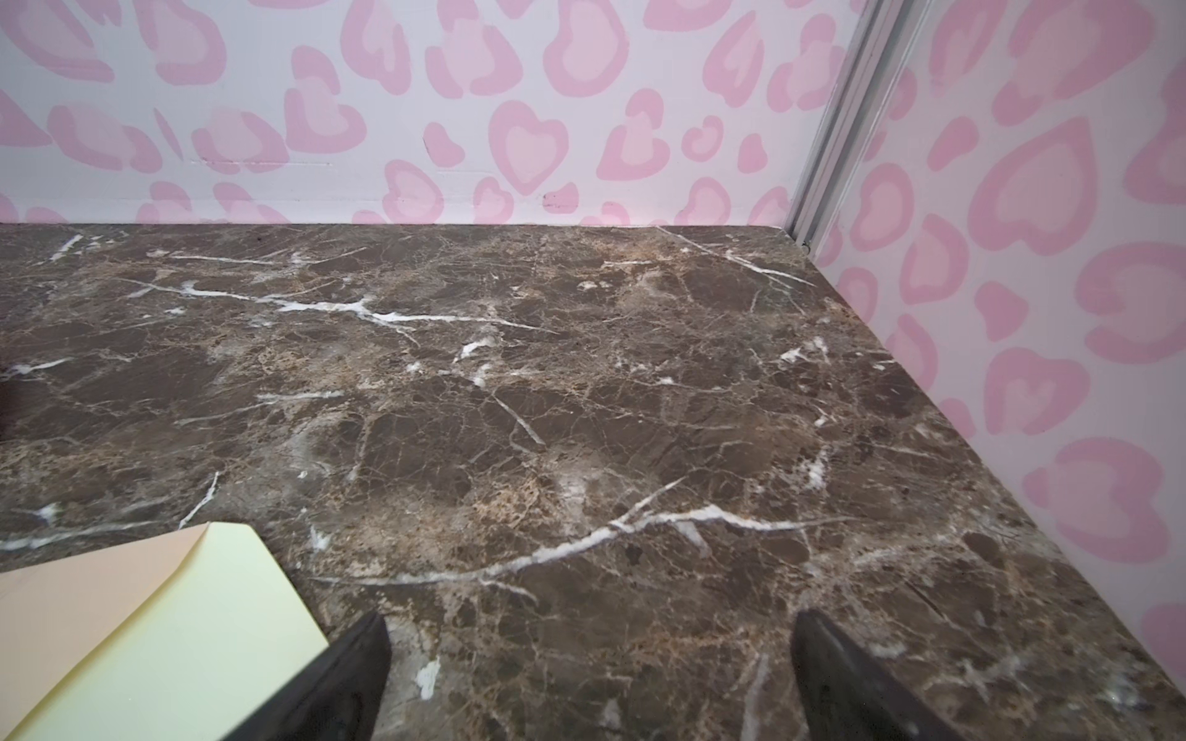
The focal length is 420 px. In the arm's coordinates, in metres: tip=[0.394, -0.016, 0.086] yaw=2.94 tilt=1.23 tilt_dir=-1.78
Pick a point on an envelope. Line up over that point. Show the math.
Envelope: pixel (154, 634)
Going straight down, the gripper lands at: (578, 683)
Error right in the image ≈ -0.160 m
Error up in the image ≈ 0.013 m
Image right, in the arm's axes = (cos(yaw), sin(yaw)) = (cos(2.94), sin(2.94)) = (-0.980, 0.200)
Image up, in the arm's axes = (-sin(yaw), cos(yaw)) = (-0.200, -0.980)
Move = error right * image right + error up * image up = -0.160 * (-0.980, 0.200) + 0.013 * (-0.200, -0.980) = (0.154, -0.045) m
Target = tip + move = (0.394, -0.016) + (0.154, -0.045) = (0.548, -0.061) m
Distance to move = sqrt(0.154^2 + (-0.045)^2) = 0.160 m
Lined up to begin with (within 0.02 m)? 0.160 >= 0.02, so no
